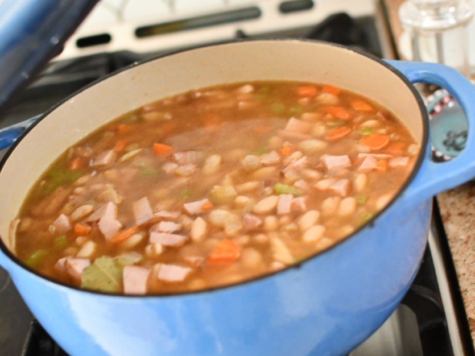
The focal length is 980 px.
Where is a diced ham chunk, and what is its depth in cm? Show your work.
Position in the image: (166, 239)
Edges: (149, 237), (186, 240)
Size in pixels = √((186 - 149)² + (240 - 237)²) = 37 px
Real size ≈ 2.1 cm
Distance from the camera = focal length · real size / size in pixels = 980 · 2.1 / 37 = 55.6 cm
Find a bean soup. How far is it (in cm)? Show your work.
Position in the image: (214, 189)
Edges: (13, 238), (412, 139)
Size in pixels = √((412 - 13)² + (238 - 139)²) = 411 px
Real size ≈ 25.7 cm
Distance from the camera = focal length · real size / size in pixels = 980 · 25.7 / 411 = 61.3 cm
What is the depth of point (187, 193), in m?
0.614
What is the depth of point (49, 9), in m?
0.470
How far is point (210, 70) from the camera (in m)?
0.701
